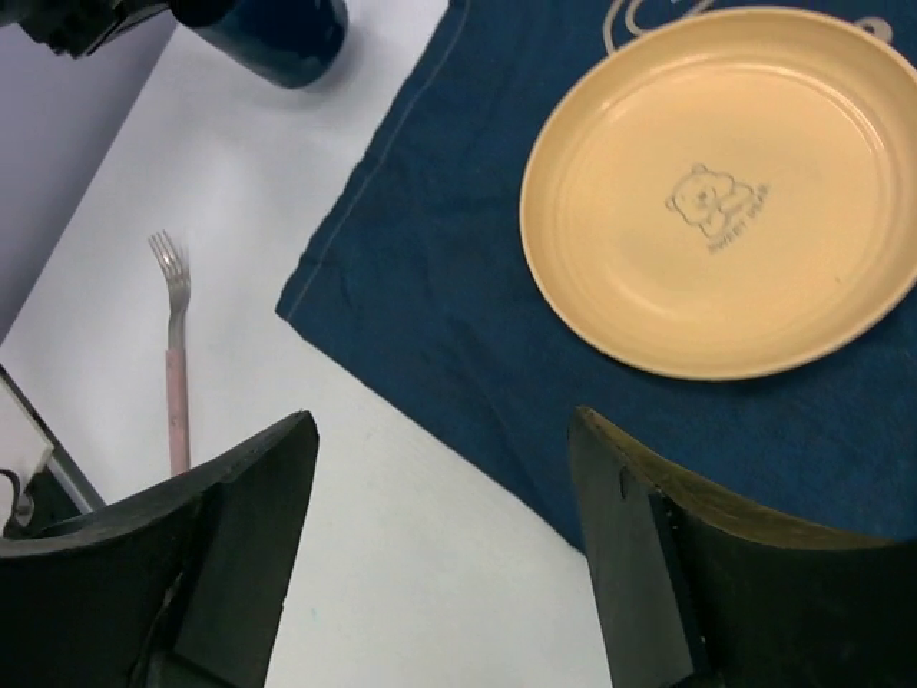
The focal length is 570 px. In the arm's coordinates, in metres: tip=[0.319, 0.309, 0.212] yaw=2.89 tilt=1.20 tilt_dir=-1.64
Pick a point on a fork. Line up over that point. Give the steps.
Fork: pixel (175, 359)
Going straight down, the gripper lands at: (592, 467)
Offset right in the picture ≈ -0.328 m
Offset up in the picture ≈ 0.098 m
Picture right, in the arm's axes = (cos(yaw), sin(yaw)) = (cos(2.89), sin(2.89)) = (-0.969, 0.249)
Picture up, in the arm's axes = (-sin(yaw), cos(yaw)) = (-0.249, -0.969)
Move = offset right × picture right + offset up × picture up = -0.328 × (-0.969, 0.249) + 0.098 × (-0.249, -0.969) = (0.293, -0.177) m
Goal = tip + move = (0.319, 0.309) + (0.293, -0.177) = (0.612, 0.132) m
Length of the move = √(0.293² + (-0.177)²) = 0.342 m
Lined up to begin with (within 0.02 m)? 0.342 ≥ 0.02, so no
